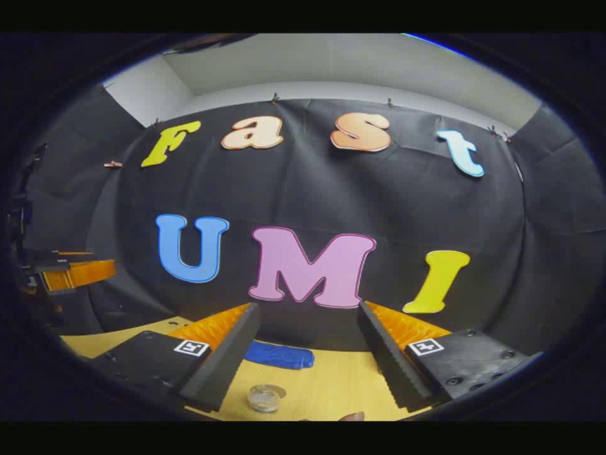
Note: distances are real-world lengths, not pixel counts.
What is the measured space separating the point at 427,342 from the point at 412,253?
0.57 meters

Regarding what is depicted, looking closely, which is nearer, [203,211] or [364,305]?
[364,305]

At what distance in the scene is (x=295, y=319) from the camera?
2.010ft

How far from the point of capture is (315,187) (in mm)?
608

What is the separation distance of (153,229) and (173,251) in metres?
0.14

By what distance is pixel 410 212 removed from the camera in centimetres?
55.4

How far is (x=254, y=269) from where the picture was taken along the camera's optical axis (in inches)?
25.05

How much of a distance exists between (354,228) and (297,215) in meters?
0.19

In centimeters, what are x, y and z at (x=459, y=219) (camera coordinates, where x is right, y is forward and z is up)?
(57.3, 51.6, 5.1)

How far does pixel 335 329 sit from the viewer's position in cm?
60.0

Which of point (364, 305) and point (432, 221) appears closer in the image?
point (364, 305)

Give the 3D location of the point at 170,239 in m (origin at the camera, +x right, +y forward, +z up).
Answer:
(-0.521, 0.612, -0.041)

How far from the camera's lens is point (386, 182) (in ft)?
1.87

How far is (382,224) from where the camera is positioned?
0.57 m

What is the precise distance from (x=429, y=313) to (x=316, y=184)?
0.69 metres

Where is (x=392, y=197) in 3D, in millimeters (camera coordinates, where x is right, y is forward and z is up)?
(287, 566, 116)

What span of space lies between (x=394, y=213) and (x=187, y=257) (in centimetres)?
78.3

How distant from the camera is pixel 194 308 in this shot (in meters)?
0.67

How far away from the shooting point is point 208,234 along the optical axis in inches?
25.73

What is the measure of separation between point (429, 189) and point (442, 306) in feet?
1.67
